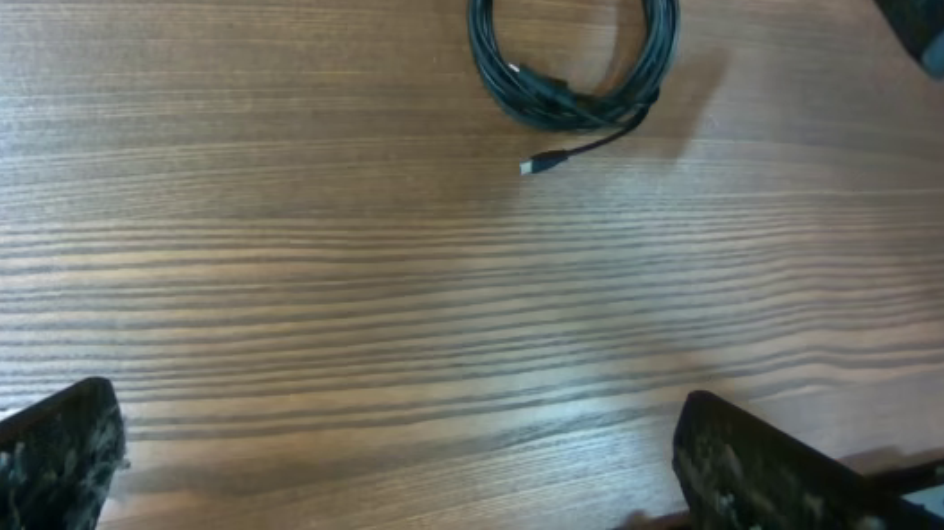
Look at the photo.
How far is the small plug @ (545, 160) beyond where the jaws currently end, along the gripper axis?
9.6 in along the approach axis.

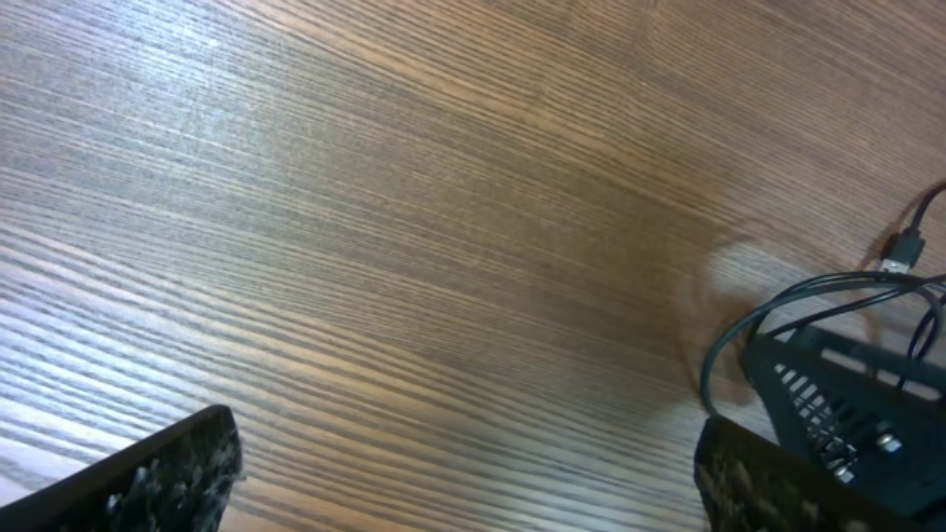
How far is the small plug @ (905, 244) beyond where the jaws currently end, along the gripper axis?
7.3 in along the approach axis.

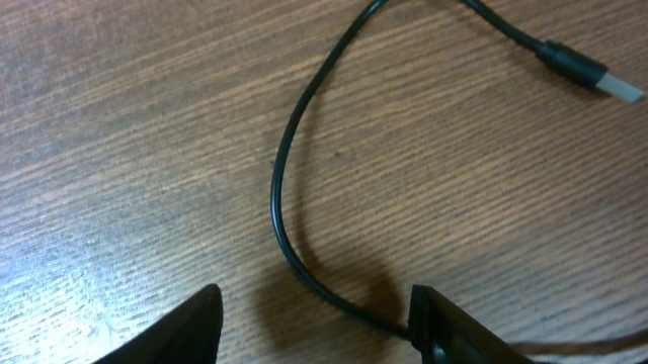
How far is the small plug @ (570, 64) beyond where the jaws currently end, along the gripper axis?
2.0 in along the approach axis.

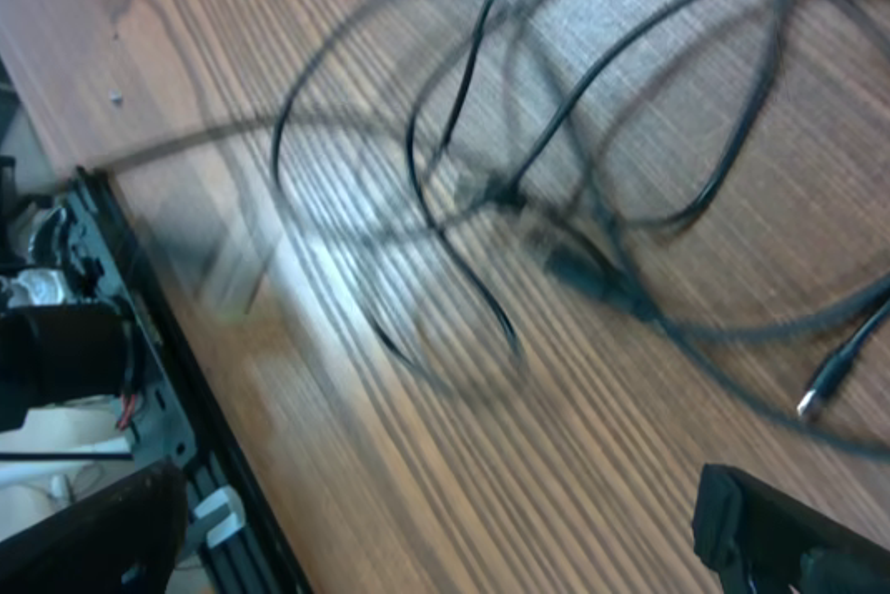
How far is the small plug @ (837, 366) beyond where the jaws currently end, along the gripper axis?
3.3 in along the approach axis.

